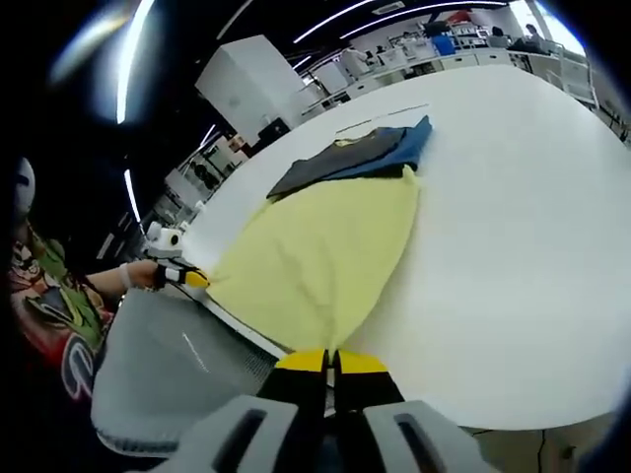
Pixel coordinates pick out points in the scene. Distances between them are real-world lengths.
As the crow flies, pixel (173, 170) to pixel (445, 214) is 704.6 cm.
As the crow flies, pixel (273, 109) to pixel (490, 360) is 321.8 cm.
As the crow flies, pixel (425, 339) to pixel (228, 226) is 60.0 cm.
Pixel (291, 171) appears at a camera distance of 46.2 cm.
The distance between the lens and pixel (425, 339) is 12.0 cm.
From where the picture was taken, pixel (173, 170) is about 467.5 cm away.
